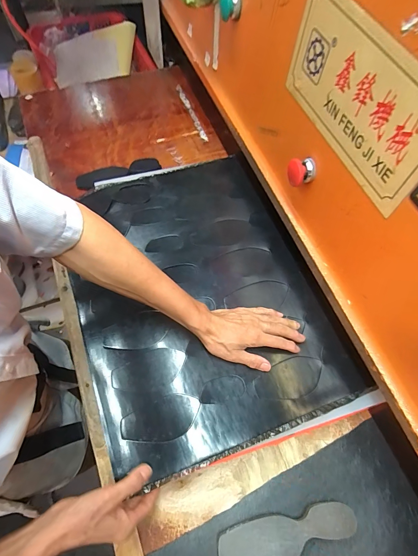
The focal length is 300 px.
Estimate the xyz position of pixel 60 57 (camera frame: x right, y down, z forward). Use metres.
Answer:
(-0.518, -0.749, 1.158)

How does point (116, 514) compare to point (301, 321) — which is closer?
point (116, 514)

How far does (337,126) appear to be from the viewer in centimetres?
41.4

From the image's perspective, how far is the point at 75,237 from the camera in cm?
36.5

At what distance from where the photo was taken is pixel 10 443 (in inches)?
11.70

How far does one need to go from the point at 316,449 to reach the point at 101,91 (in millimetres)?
1065

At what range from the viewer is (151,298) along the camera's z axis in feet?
1.400

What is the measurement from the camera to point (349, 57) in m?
0.369

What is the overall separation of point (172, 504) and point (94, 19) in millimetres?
1607

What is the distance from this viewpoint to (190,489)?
41.8 centimetres

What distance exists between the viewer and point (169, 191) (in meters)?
0.678

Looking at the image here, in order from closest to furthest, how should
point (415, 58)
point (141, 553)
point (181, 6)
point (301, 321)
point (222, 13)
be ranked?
point (415, 58) < point (141, 553) < point (301, 321) < point (222, 13) < point (181, 6)

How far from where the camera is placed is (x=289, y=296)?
0.551 metres

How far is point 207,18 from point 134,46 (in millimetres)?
564

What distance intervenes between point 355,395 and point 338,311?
140mm

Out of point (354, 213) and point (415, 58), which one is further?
point (354, 213)

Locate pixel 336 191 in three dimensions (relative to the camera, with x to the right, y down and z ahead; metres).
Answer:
(0.181, -0.116, 0.446)

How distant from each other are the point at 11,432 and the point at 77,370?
173 mm

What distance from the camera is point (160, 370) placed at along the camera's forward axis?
0.463 metres

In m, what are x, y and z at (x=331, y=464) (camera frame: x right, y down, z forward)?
(0.203, 0.309, 0.446)

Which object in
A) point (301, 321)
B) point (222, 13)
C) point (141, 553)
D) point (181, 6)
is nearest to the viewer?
point (141, 553)

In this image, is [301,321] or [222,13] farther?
[222,13]

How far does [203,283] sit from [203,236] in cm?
10.7
